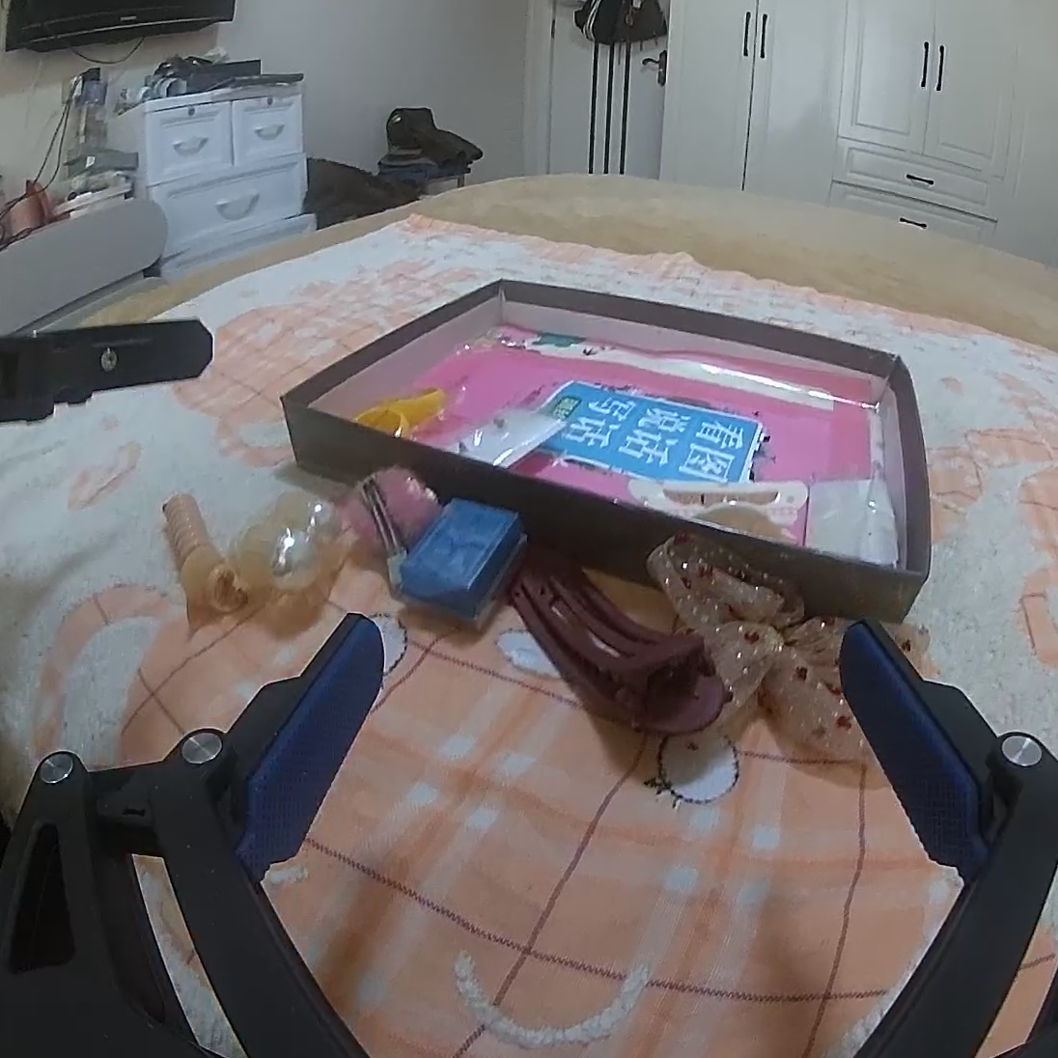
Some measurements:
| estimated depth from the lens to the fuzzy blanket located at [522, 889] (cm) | 12 |
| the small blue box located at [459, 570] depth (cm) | 19 |
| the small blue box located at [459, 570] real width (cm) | 3 |
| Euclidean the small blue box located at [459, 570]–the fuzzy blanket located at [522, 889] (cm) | 10 |
